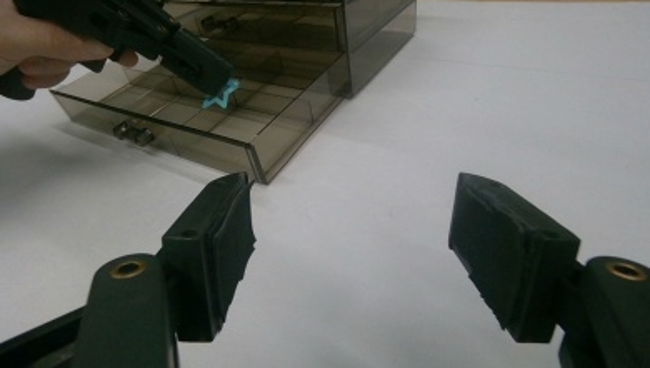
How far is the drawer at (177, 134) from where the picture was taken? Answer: 23.5 cm
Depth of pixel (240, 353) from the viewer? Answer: 14.6 cm
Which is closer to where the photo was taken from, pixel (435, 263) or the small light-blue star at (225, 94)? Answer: Pixel (435, 263)
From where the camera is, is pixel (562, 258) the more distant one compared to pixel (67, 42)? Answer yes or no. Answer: No
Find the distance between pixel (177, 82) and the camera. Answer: 32.6 cm
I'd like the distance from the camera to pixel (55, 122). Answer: 32.0 cm
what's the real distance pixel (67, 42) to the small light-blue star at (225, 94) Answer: 9.3 cm
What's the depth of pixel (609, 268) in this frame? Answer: 6.5 cm
